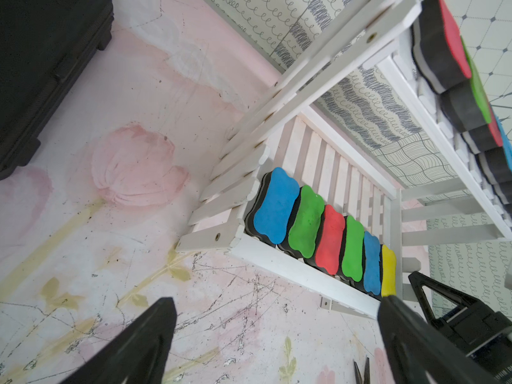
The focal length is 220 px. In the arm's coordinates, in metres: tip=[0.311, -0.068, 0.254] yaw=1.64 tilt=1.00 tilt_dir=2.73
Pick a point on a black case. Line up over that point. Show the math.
Black case: pixel (36, 40)
Going straight down, the gripper lands at: (168, 289)
Error right in the picture ~ -0.162 m
Error up in the picture ~ 0.207 m
Picture right, in the arm's axes = (cos(yaw), sin(yaw)) = (cos(1.64), sin(1.64)) = (-0.069, 0.998)
Picture up, in the arm's axes = (-sin(yaw), cos(yaw)) = (-0.998, -0.069)
Move = error right * picture right + error up * picture up = -0.162 * (-0.069, 0.998) + 0.207 * (-0.998, -0.069) = (-0.195, -0.176) m
Goal = tip + move = (0.311, -0.068) + (-0.195, -0.176) = (0.116, -0.244) m
Distance to move = sqrt((-0.195)**2 + (-0.176)**2) = 0.263 m
Lined up to begin with (within 0.02 m)? 0.263 >= 0.02, so no
